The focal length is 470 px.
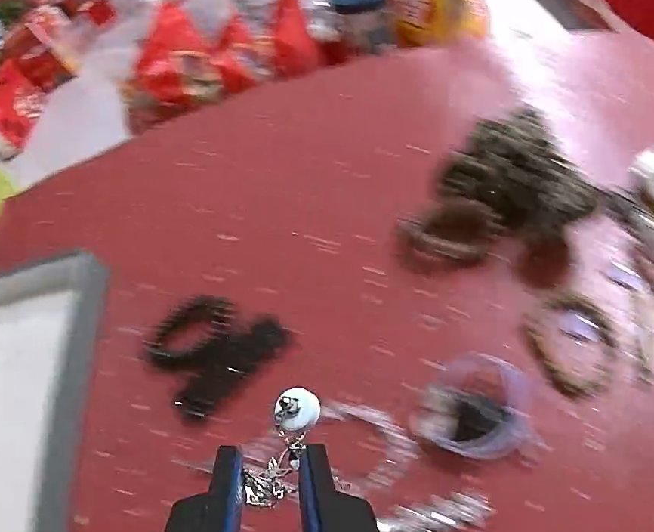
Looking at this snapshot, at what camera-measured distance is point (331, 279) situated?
29.1cm

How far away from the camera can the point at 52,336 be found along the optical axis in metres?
0.327

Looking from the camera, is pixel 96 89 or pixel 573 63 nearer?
pixel 573 63

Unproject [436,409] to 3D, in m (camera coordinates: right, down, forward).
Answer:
(0.059, 0.073, 0.230)

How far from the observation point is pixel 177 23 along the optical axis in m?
0.606

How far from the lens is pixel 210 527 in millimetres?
77

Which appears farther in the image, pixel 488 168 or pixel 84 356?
pixel 84 356

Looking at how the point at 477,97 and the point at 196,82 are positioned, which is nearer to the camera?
the point at 477,97

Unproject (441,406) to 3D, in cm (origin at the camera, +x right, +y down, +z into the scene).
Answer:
(5.9, 6.9, 22.2)

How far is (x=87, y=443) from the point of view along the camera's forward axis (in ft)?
0.887

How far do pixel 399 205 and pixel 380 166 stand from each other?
0.040 metres

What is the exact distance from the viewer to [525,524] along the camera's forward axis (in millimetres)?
187

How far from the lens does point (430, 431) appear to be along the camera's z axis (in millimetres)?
224

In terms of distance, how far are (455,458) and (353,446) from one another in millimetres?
54

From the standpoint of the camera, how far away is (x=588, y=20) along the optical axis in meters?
1.144

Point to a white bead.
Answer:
[297, 409]

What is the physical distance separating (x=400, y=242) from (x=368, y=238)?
0.021 m

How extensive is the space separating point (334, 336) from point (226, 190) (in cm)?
16.1
